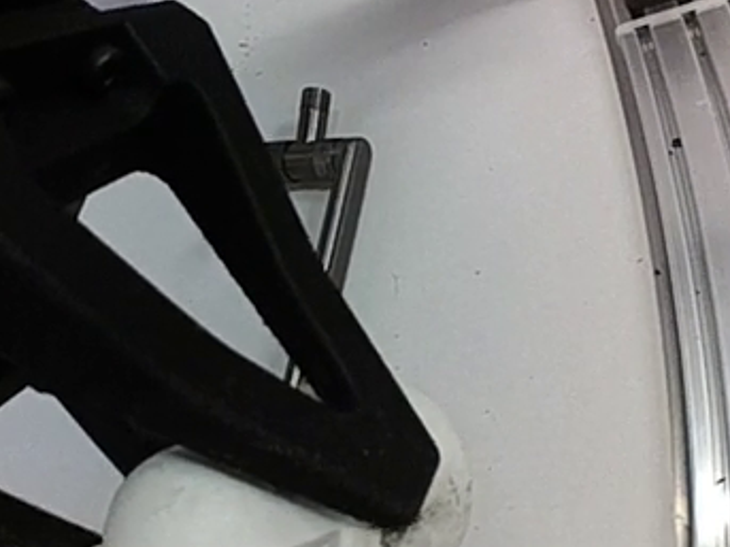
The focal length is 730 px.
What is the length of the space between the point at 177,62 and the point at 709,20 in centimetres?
37.0

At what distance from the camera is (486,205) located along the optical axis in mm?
414

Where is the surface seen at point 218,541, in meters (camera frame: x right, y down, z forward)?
(-0.016, 0.031, 0.078)

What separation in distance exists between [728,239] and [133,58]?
311 millimetres

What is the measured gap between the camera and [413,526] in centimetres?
10.0

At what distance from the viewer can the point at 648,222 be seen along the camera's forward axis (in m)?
0.36

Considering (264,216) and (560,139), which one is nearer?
(264,216)

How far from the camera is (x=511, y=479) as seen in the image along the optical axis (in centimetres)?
34.6

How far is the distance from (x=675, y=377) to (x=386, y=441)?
27.4 centimetres

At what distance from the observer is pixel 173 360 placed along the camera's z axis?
72mm

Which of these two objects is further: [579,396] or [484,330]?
[484,330]

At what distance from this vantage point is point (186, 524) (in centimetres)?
7.9

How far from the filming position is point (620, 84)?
394 mm

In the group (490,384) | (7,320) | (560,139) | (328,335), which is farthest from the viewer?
(560,139)

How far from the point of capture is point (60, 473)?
50.6 cm

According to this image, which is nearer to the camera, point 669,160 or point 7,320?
point 7,320

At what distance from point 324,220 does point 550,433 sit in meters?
0.20

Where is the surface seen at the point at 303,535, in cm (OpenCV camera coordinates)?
(-0.7, 3.1, 8.3)

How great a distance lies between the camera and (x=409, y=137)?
1.514ft

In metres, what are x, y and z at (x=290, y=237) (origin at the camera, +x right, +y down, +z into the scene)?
(-0.010, -0.005, 0.099)

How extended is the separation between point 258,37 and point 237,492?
21.89 inches

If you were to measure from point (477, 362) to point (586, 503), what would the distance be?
96 millimetres

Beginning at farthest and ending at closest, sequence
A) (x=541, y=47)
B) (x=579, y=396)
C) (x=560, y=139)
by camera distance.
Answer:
(x=541, y=47) → (x=560, y=139) → (x=579, y=396)
